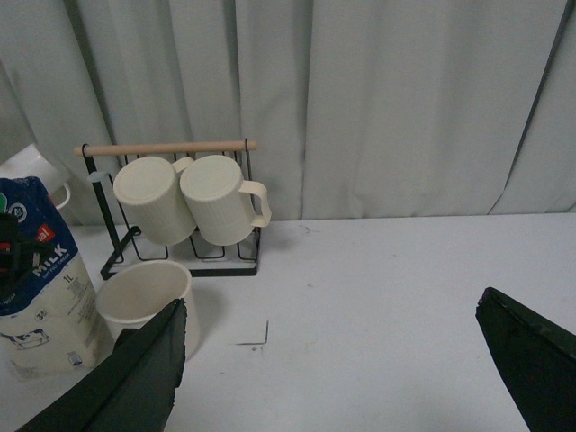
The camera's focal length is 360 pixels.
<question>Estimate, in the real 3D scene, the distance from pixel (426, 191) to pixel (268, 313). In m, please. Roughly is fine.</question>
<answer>About 0.34 meters.</answer>
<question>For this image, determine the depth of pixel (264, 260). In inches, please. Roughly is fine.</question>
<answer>About 21 inches.</answer>
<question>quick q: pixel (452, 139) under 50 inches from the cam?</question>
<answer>Yes.</answer>
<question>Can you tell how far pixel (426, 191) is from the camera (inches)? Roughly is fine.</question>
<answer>About 23 inches.</answer>
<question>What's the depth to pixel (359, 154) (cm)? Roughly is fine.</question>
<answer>About 55 centimeters.</answer>
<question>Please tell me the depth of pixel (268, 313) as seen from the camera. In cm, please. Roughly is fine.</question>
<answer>About 45 centimeters.</answer>
